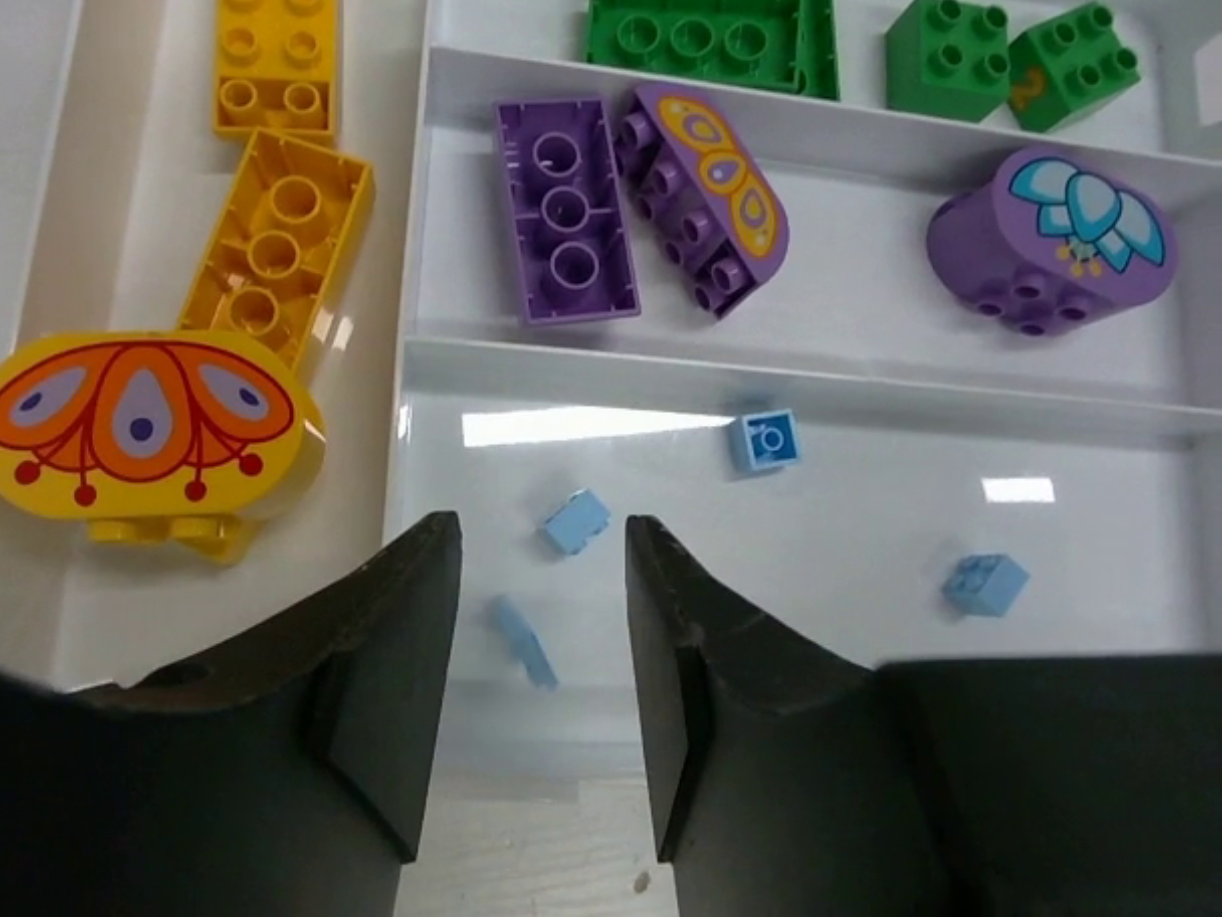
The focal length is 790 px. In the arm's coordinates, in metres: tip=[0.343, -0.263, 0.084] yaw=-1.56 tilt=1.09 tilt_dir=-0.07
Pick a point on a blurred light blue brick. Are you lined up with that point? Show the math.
Blurred light blue brick: at (523, 642)
Spot straight below the gripper: (521, 554)
Error right in the picture ~ 0.001 m
Error up in the picture ~ -0.024 m
Picture right, in the arm's axes = (cos(yaw), sin(yaw)) = (cos(-1.56), sin(-1.56)) = (0.011, -1.000)
Picture up, in the arm's axes = (-sin(yaw), cos(yaw)) = (1.000, 0.011)
Move = error right * picture right + error up * picture up = 0.001 * (0.011, -1.000) + (-0.024) * (1.000, 0.011) = (-0.024, -0.001) m
Goal = tip + move = (0.343, -0.263) + (-0.024, -0.001) = (0.319, -0.264) m
Distance to move = sqrt((-0.024)**2 + (-0.001)**2) = 0.024 m
Lined up (within 0.02 m)? 0.024 >= 0.02, so no
